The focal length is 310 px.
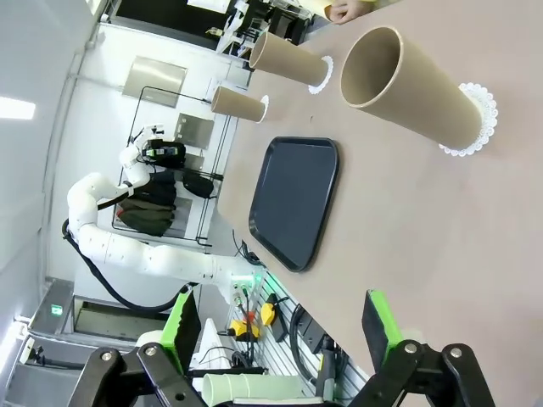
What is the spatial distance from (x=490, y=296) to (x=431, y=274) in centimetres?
8.4

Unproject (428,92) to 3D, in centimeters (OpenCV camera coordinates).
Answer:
(13.6, -10.5, 23.0)

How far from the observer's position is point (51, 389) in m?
2.181

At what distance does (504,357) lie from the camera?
0.214 meters

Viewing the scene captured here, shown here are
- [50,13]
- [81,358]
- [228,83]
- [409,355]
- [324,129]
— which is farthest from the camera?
[228,83]

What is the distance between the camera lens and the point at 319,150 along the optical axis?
1.957ft

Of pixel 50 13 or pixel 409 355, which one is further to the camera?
pixel 50 13

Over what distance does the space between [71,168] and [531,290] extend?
14.969 ft

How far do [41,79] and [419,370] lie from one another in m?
3.823

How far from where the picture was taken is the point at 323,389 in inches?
23.24

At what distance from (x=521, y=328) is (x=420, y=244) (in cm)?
16.7

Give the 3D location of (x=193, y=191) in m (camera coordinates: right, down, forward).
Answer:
(-1.097, -0.314, 4.208)

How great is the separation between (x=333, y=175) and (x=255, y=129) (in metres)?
0.520

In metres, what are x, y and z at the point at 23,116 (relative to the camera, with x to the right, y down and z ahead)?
(-2.585, -1.009, 2.318)

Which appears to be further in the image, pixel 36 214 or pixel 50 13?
pixel 36 214

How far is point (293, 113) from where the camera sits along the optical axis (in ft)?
2.421

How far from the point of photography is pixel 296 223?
24.75 inches

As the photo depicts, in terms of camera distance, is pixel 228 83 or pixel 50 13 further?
pixel 228 83

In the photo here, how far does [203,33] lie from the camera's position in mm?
3847

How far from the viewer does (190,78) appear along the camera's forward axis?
3.922 m

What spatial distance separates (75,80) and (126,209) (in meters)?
1.962

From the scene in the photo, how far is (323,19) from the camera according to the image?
2481 mm

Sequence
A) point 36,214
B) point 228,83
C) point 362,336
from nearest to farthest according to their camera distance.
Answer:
point 362,336, point 36,214, point 228,83
